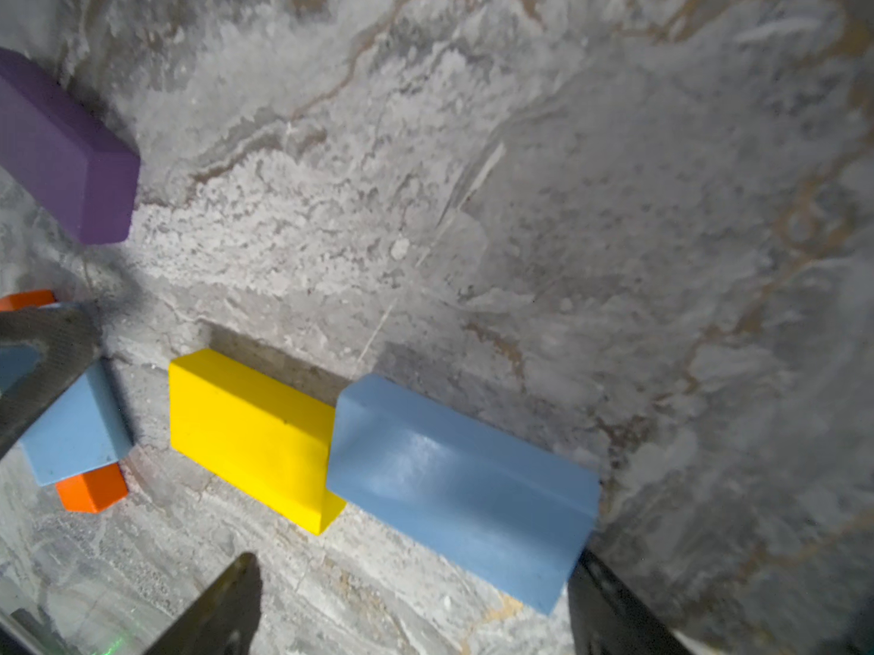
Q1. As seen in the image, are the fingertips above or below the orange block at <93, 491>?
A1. below

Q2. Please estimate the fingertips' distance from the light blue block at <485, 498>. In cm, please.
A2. 2.8 cm

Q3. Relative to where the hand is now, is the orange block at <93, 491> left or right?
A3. left

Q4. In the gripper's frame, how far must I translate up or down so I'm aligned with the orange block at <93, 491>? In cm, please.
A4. 3.6 cm down

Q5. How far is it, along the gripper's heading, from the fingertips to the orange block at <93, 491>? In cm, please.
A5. 6.1 cm

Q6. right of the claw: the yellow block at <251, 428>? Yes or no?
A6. no

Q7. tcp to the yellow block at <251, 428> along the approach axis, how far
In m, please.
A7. 0.025 m

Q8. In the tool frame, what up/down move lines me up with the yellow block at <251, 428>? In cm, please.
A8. 2.2 cm up

